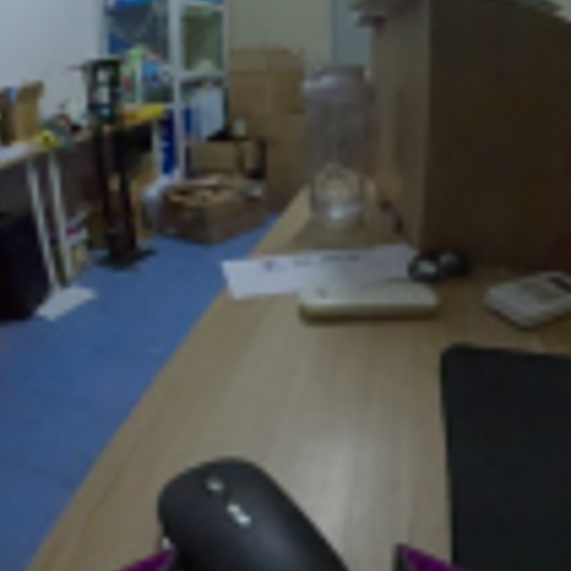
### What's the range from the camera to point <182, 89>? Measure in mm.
roughly 3090 mm

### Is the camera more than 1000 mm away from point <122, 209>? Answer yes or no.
yes

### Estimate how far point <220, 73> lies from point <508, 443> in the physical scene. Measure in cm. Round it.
roughly 366 cm

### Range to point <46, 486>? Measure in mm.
roughly 1087 mm

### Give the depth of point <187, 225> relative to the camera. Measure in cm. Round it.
roughly 276 cm

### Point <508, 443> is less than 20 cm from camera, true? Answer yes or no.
no

